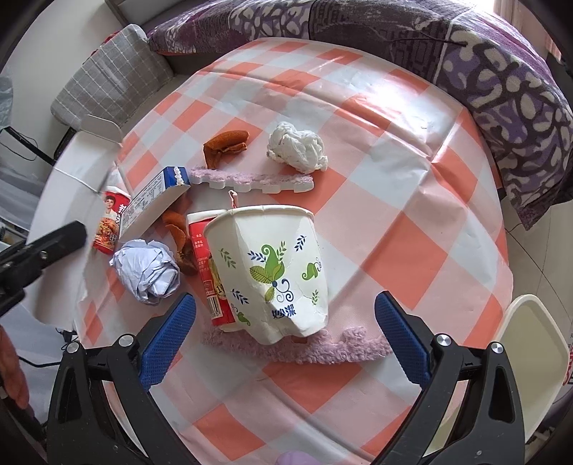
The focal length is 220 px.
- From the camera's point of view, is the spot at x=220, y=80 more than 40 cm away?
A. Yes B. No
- B
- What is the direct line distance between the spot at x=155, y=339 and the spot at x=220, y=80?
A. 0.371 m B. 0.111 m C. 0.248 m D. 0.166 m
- A
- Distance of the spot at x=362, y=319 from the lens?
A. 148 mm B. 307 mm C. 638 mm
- A
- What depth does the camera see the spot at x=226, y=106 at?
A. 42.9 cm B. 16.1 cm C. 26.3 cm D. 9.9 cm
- C
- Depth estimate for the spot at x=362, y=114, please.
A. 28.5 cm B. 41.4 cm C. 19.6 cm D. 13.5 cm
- C
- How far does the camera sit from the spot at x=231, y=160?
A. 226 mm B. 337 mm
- A
